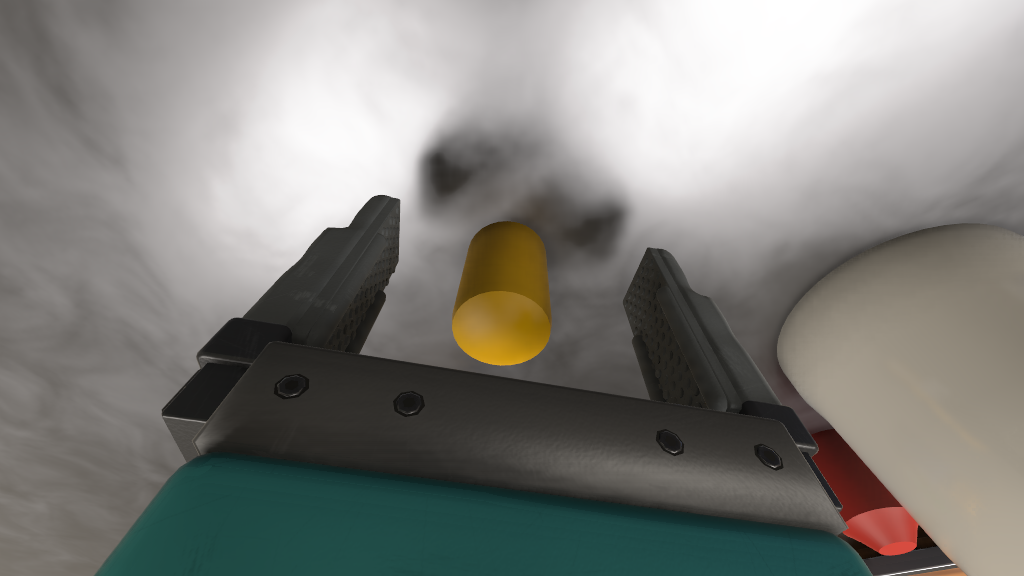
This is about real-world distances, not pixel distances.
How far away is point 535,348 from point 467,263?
46 mm

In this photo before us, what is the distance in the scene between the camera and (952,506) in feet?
0.43

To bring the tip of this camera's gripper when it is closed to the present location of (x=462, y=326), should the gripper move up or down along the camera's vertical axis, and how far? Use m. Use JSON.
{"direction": "down", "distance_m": 0.027}

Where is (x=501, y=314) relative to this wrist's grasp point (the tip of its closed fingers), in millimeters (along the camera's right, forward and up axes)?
(-7, -20, -23)

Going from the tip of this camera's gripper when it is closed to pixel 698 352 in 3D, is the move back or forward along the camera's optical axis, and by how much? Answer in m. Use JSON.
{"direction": "back", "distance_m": 0.051}

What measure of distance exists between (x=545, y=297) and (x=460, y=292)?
3.2cm

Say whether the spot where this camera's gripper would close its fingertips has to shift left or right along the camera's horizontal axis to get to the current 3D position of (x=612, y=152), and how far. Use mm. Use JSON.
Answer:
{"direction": "right", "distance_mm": 38}

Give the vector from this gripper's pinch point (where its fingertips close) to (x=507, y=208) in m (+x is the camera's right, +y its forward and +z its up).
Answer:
(-0.005, 0.019, 0.022)

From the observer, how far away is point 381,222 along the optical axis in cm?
12.4

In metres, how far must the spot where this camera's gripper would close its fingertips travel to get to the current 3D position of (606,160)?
0.05

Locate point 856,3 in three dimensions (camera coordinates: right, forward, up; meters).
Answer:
(0.114, 0.127, 0.094)

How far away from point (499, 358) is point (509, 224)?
0.205ft

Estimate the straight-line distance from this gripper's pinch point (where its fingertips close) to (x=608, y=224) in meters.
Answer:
0.05

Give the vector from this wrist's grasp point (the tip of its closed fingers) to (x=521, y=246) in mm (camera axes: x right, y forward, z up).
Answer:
(1, 6, 4)

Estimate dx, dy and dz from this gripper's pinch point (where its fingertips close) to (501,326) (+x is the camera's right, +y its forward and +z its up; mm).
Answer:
(-7, -18, -27)

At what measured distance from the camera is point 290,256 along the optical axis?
0.19 m

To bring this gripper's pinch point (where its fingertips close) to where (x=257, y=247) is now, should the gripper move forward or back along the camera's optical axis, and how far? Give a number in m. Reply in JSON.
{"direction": "forward", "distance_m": 0.035}

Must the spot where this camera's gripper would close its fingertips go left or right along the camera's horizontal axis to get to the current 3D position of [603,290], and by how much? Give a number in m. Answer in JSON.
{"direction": "right", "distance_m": 0.044}

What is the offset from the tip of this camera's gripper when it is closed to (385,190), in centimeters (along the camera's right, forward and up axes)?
(-5.9, 1.6, 2.9)

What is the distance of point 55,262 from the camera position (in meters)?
0.20
